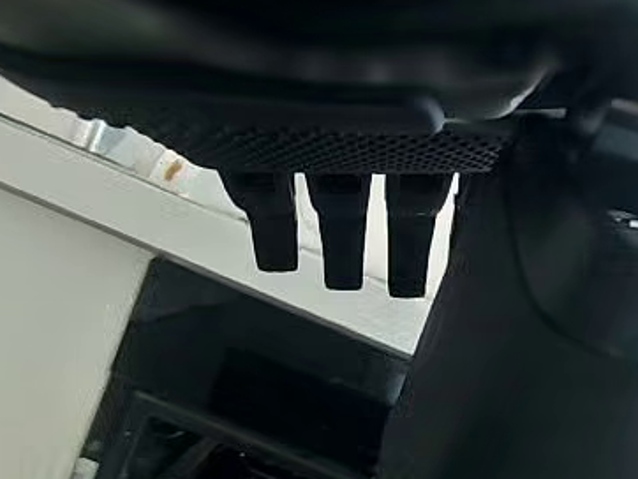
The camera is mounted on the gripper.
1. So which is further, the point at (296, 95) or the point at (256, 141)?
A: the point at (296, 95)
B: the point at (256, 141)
B: the point at (256, 141)
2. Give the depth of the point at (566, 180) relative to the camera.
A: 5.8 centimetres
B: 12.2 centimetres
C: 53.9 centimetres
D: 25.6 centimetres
A: 5.8 centimetres
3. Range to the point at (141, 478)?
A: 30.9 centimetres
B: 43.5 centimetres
B: 43.5 centimetres
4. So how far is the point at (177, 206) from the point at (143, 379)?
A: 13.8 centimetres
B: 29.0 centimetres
A: 13.8 centimetres
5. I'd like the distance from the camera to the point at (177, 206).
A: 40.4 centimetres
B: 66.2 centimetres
A: 40.4 centimetres
